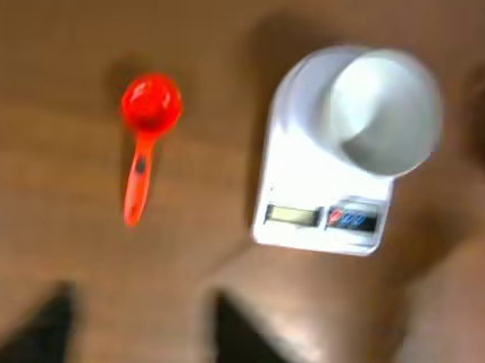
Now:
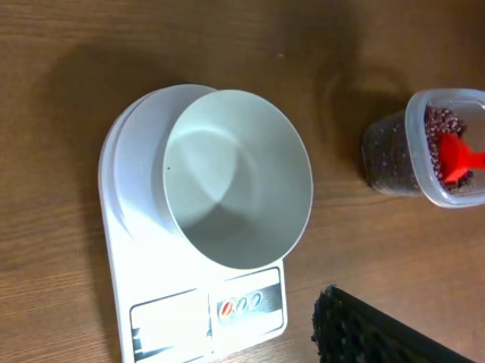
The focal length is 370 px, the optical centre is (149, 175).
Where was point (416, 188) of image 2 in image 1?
out of view
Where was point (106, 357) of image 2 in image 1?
[242, 216]
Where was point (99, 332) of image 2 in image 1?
[245, 198]
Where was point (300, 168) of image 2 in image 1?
[426, 125]
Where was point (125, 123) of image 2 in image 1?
[305, 65]
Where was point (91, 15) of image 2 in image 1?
out of view
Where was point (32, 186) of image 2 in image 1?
[231, 93]
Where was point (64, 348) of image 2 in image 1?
[222, 198]
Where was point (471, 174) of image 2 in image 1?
out of view
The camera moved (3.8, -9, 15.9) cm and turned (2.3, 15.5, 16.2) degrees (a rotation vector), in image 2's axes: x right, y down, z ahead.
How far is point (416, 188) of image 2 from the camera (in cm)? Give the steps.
In image 1: out of view, so can't triangulate
Depth ≈ 36.7 cm
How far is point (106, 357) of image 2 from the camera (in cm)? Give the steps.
In image 1: (242, 216)
Lens distortion: small
Corrected for the turn = (242, 216) rotated by (-2.3, -15.5, -16.2) degrees = (151, 216)
Shift in y = 216 − 357 = -141 px
Pixels from centre = 216 − 175 = 41 px
Depth = (focal length × move down − pixels from centre × move ahead) / shift = (370 × (-9) − 41 × 15.9) / (-141) = (-3330 − 651.9) / (-141) = -3981.9 / (-141) = 28.2 cm
